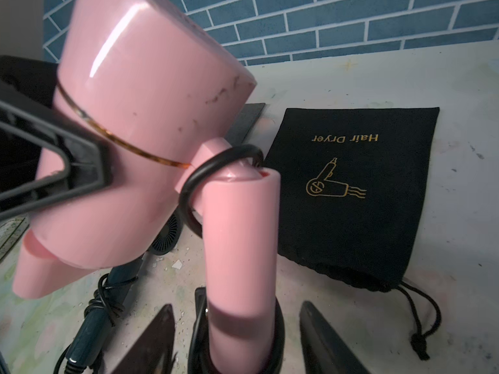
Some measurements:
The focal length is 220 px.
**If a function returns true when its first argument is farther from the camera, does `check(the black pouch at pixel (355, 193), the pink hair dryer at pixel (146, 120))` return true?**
yes

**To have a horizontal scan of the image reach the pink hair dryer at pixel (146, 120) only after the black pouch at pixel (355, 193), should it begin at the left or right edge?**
right

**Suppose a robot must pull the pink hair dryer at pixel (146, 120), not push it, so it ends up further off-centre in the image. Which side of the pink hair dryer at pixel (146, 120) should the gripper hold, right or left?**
left

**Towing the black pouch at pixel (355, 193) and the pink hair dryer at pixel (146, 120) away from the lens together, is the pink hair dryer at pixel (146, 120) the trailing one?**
yes

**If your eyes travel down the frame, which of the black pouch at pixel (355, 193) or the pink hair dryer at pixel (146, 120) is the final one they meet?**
the black pouch

